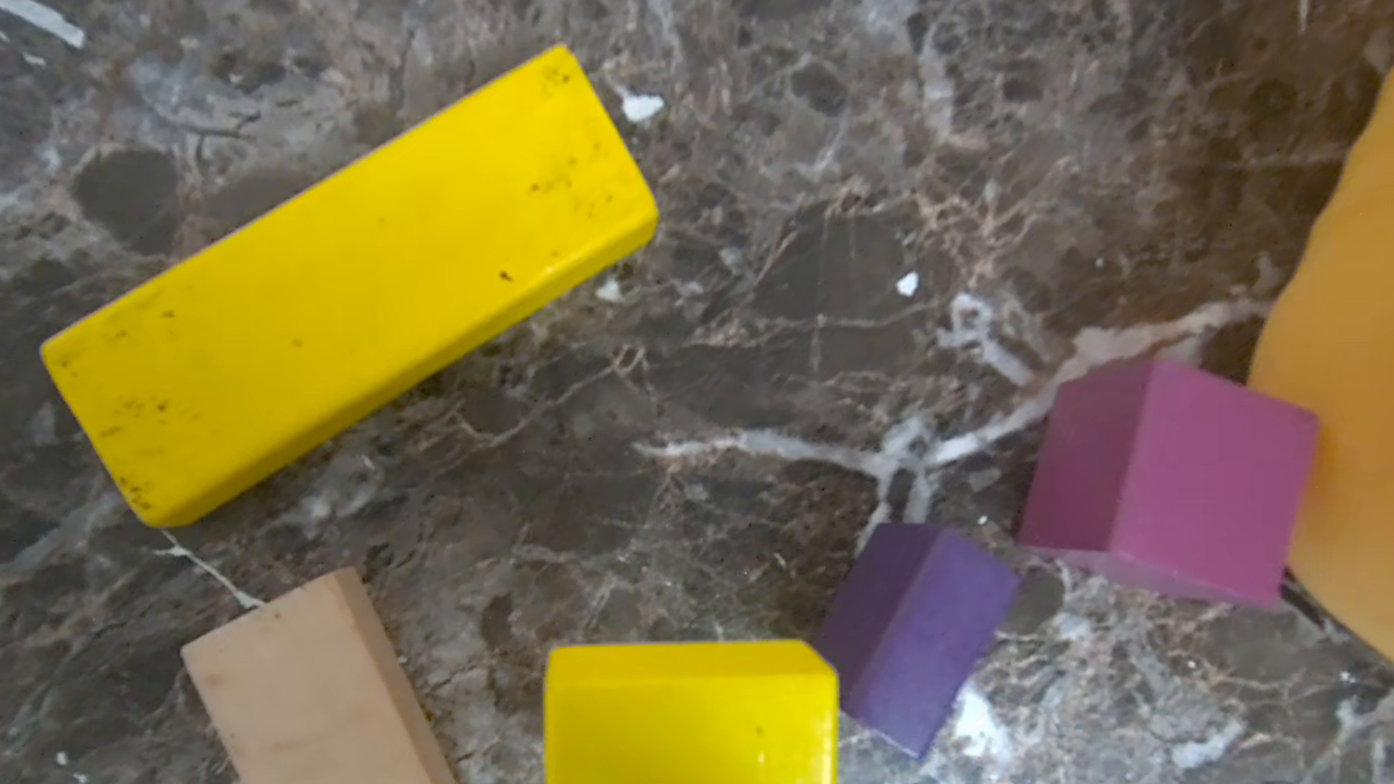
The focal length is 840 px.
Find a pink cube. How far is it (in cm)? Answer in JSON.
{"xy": [1170, 482], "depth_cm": 13.0}
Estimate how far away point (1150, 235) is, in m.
0.162
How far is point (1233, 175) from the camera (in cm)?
16.4
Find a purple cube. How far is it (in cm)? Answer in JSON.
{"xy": [918, 633], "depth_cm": 12.4}
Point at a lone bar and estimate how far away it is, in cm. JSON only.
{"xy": [348, 289], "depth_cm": 12.8}
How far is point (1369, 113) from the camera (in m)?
0.168
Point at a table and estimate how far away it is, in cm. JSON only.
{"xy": [794, 4], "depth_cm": 15.3}
